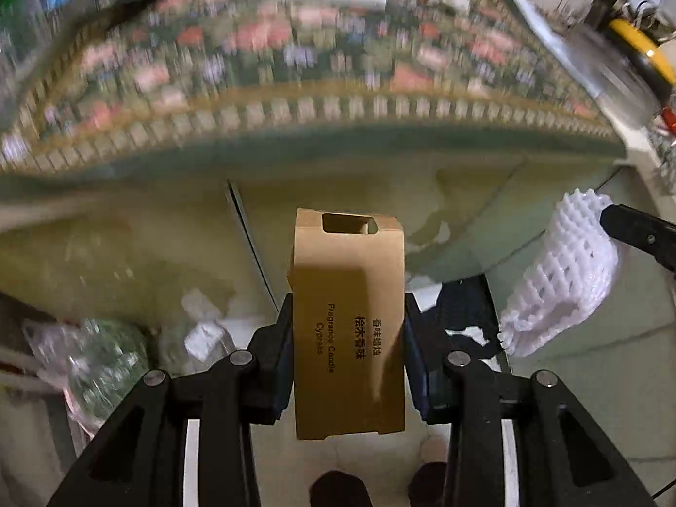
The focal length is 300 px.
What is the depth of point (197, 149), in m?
0.160
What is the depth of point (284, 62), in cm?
19.8
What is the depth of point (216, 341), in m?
0.684
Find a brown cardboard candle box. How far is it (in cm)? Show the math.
Position in the image: (346, 277)
Opposite edges: (293, 324), (401, 324)
Size in pixels = 401 - 293 = 108 px
Physical size ≈ 3.6 cm
Distance = focal length * physical size / size in pixels = 300 * 3.6 / 108 = 10.0 cm
